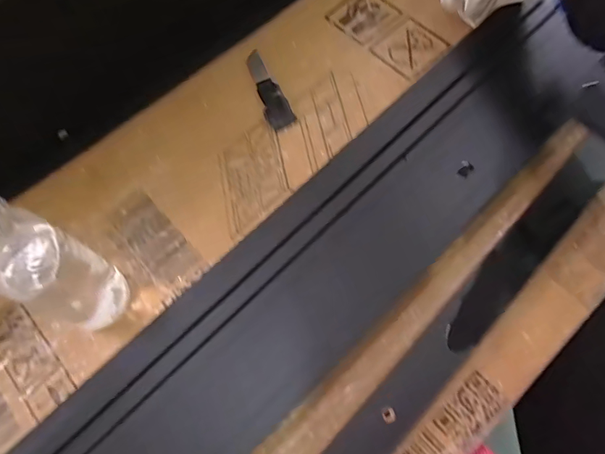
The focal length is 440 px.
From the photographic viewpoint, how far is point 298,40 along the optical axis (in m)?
0.475

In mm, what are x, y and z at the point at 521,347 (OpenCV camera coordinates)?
(172, 94, 338)

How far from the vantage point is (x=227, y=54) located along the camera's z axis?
18.87 inches

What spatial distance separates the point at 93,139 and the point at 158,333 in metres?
0.227

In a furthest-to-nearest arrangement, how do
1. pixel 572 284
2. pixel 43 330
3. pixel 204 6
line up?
1. pixel 204 6
2. pixel 43 330
3. pixel 572 284

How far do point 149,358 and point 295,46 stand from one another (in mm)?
340

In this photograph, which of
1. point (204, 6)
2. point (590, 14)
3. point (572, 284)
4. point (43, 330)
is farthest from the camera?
point (204, 6)

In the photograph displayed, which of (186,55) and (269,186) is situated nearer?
(269,186)

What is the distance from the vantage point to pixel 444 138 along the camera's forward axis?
382 mm

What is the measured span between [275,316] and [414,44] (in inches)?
12.45

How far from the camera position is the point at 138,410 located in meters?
0.336

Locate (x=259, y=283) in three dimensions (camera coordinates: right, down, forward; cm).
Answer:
(-3.5, 4.6, 35.7)

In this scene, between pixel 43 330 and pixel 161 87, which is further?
pixel 161 87

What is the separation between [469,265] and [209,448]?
253 millimetres

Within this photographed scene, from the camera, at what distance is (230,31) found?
1.563ft

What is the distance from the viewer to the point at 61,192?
1.423 ft

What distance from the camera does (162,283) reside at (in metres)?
0.396

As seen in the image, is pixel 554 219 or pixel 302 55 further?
pixel 302 55

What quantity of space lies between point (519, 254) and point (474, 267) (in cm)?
3.9

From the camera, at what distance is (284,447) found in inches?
13.00

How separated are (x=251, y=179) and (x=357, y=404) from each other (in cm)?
22.1

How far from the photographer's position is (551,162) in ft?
1.265

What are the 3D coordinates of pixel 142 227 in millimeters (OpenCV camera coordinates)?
(-149, 0, 418)
